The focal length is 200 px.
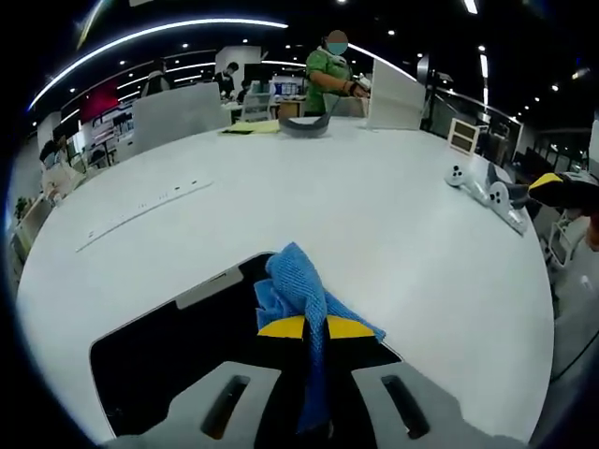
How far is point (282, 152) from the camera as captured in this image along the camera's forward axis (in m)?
0.43

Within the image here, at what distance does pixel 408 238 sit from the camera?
0.21 meters

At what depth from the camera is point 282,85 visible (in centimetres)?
436.0

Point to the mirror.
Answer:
(164, 351)

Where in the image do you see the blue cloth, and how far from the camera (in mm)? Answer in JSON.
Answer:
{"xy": [298, 286], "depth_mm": 117}

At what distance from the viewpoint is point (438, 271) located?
0.17 metres

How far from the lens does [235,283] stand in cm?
14.9

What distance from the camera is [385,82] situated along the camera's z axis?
70.4 cm

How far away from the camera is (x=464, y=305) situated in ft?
0.45

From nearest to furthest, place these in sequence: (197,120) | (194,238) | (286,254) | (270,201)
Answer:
(286,254), (194,238), (270,201), (197,120)

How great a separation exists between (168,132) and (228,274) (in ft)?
2.85

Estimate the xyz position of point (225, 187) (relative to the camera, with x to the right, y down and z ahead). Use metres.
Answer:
(-0.136, -0.066, 0.289)

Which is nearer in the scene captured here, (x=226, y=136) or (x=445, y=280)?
(x=445, y=280)

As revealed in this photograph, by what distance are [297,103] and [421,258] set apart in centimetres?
467.8

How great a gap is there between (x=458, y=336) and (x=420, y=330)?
0.04 m

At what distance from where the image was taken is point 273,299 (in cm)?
12.5

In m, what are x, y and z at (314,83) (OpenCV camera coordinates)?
(0.021, -0.997, 1.095)

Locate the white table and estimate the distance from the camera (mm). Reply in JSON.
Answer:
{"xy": [374, 215], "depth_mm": 246}

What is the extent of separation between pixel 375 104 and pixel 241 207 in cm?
83.5

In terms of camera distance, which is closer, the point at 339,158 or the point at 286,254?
the point at 286,254
